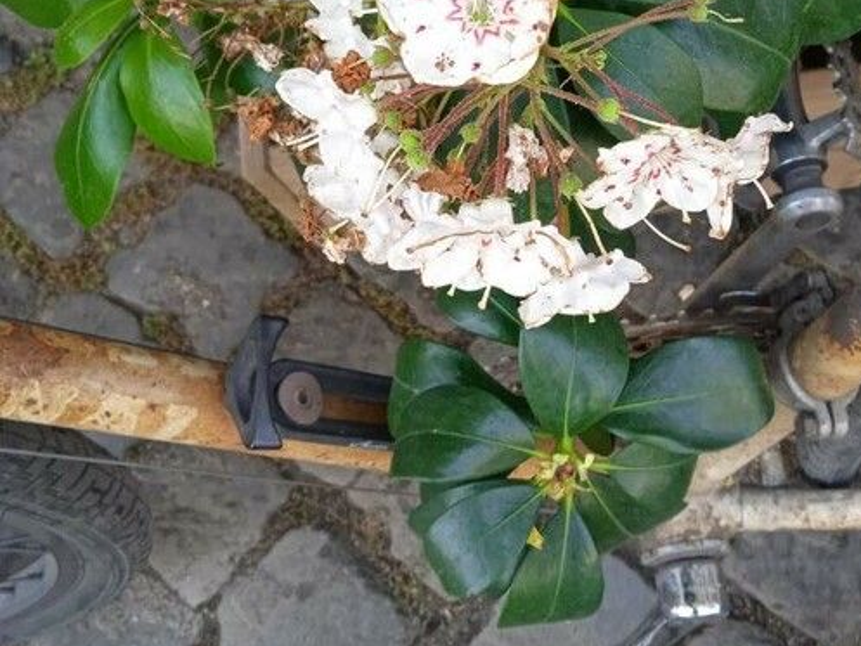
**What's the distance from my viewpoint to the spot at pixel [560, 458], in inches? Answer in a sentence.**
From where the picture was taken, the spot at pixel [560, 458] is about 18.3 in away.

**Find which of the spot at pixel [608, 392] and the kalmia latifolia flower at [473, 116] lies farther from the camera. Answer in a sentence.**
Of the spot at pixel [608, 392] and the kalmia latifolia flower at [473, 116], the more remote from the camera is the spot at pixel [608, 392].

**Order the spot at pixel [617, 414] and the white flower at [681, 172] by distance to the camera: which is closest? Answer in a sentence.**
For the spot at pixel [617, 414] versus the white flower at [681, 172], closer to the camera is the white flower at [681, 172].

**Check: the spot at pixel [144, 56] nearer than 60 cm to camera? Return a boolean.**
true

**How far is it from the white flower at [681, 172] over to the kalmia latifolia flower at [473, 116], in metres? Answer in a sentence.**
A straight line from the white flower at [681, 172] to the kalmia latifolia flower at [473, 116] would be 0.047 m long.

